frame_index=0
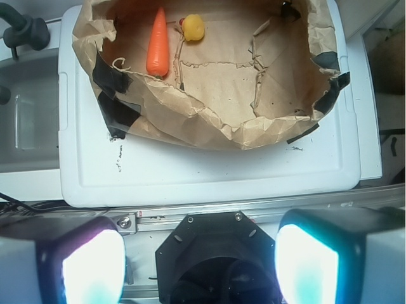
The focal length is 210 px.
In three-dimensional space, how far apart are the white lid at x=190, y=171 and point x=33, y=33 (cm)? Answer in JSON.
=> {"estimate_cm": 30.0}
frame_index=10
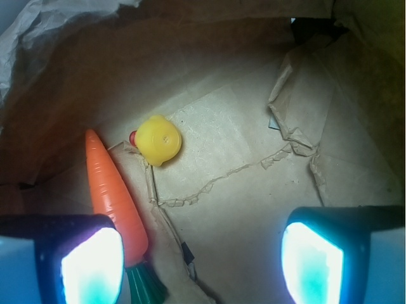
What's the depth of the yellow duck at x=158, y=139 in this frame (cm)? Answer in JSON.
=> {"estimate_cm": 14.1}
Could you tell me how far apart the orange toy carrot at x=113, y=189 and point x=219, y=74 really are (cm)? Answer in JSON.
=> {"estimate_cm": 11.3}
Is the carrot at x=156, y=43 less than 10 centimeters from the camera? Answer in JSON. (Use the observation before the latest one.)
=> {"estimate": false}
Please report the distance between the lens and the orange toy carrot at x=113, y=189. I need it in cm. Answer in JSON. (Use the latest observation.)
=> {"estimate_cm": 13.8}
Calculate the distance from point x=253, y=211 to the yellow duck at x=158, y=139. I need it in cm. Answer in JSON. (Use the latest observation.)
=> {"estimate_cm": 8.3}
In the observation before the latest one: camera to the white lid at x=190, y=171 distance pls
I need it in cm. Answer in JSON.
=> {"estimate_cm": 28.1}
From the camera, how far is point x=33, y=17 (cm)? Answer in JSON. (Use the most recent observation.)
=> {"estimate_cm": 7.5}
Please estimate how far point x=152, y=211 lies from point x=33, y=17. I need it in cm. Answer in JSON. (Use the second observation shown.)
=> {"estimate_cm": 12.9}
